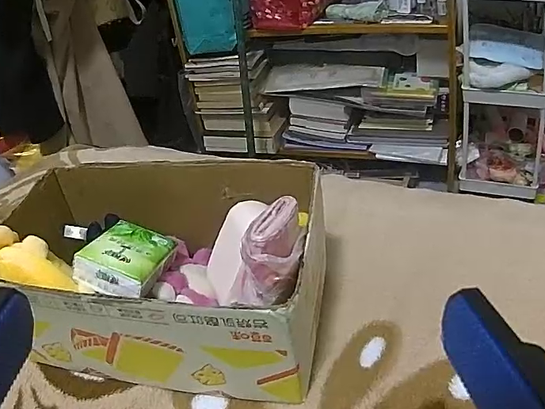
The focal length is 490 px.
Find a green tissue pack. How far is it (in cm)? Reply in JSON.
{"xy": [124, 255], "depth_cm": 33.9}
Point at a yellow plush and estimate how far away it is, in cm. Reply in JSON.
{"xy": [20, 255], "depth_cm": 32.3}
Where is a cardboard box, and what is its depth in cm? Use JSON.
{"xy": [176, 349], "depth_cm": 29.9}
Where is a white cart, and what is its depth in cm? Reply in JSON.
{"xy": [504, 70], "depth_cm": 90.8}
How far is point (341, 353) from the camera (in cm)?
34.1
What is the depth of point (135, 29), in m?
1.328
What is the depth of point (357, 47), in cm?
112.8
